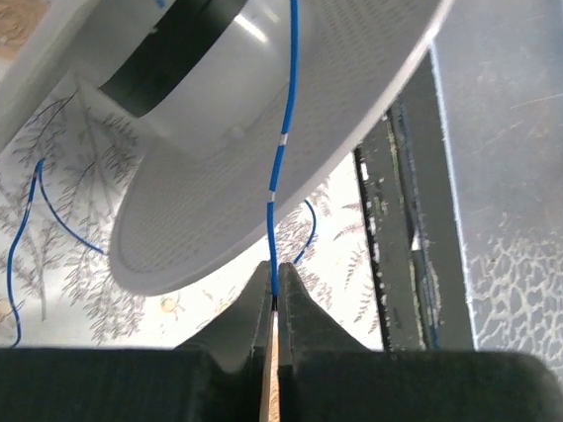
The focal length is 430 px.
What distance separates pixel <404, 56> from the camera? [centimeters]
10.9
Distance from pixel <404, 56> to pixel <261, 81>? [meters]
0.064
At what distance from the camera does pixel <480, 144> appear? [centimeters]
47.0
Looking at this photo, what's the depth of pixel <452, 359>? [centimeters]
3.3
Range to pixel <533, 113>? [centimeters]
54.7
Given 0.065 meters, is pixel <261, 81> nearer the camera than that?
no
